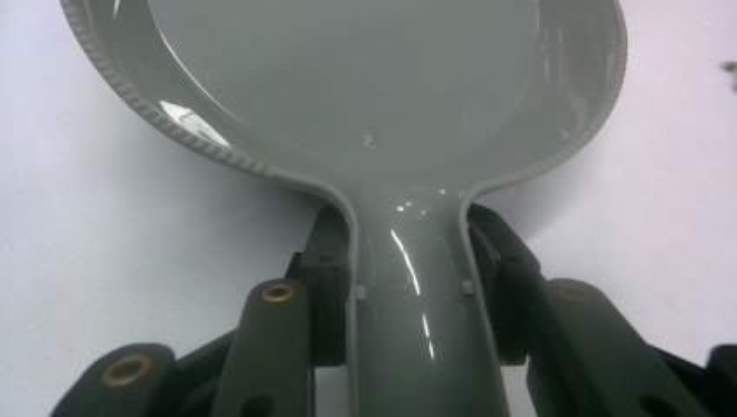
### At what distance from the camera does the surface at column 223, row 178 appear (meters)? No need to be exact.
0.14 meters

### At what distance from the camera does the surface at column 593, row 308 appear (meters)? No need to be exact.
0.06 meters

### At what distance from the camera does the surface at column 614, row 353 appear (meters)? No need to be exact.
0.05 meters

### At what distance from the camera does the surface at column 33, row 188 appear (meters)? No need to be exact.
0.13 meters

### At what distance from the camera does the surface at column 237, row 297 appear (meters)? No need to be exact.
0.12 meters

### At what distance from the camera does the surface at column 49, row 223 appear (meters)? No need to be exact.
0.13 meters

